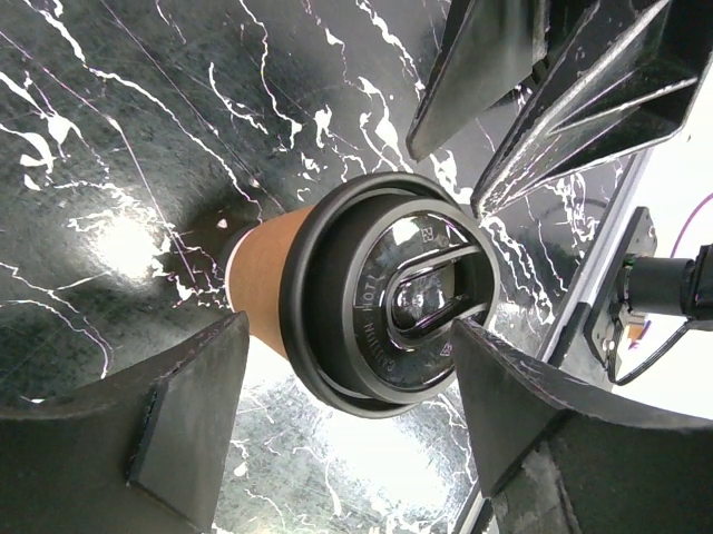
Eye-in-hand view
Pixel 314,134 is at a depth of 24.0 cm.
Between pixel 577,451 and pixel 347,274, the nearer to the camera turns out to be pixel 577,451.
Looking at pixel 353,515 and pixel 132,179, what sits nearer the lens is pixel 132,179.
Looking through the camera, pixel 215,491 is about 11.4 cm away.
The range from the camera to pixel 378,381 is 13.6 cm.
